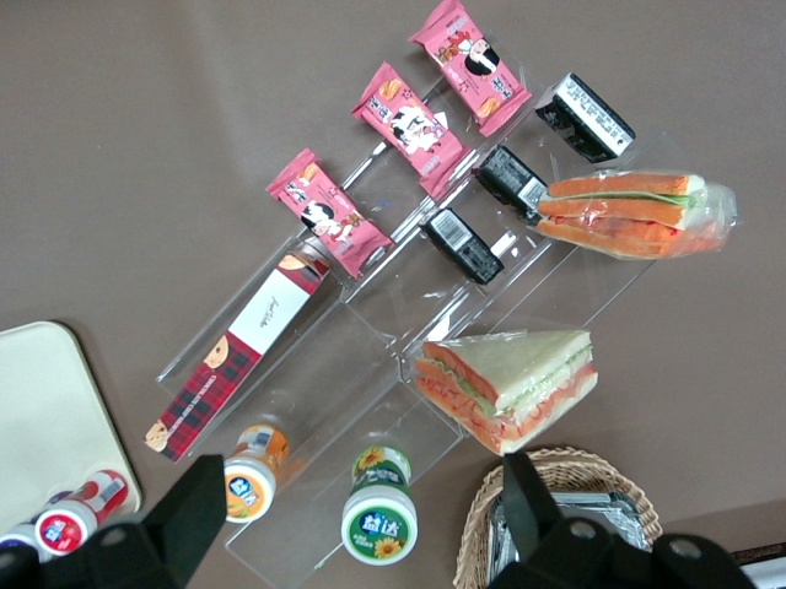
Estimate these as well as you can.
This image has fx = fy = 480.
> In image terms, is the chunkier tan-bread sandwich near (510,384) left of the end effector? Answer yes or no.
No
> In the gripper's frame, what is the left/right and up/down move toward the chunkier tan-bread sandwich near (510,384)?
Right: 80 mm, down: 22 mm
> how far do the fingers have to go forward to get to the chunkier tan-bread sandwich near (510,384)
144 mm
